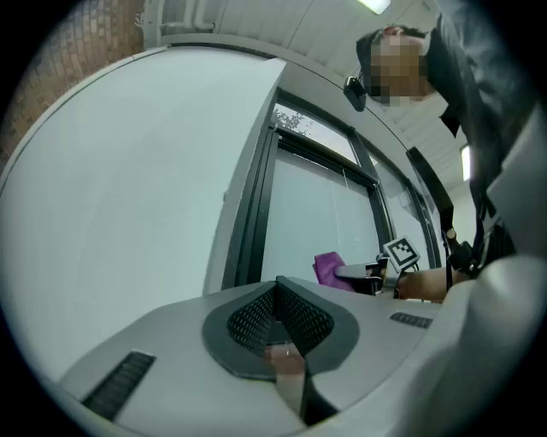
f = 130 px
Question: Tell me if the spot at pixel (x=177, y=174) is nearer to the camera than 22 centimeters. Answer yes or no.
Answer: no

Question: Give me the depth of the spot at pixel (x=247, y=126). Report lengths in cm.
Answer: I'd estimate 58.7 centimeters.

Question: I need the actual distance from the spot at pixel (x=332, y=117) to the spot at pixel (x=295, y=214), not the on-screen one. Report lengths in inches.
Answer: About 58.7 inches.

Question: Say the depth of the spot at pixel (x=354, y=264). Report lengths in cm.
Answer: Close to 55.5 centimeters.

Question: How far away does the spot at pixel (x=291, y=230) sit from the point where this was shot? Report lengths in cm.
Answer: 51.3 centimeters from the camera.

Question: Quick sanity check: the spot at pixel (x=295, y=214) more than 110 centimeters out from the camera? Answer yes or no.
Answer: no

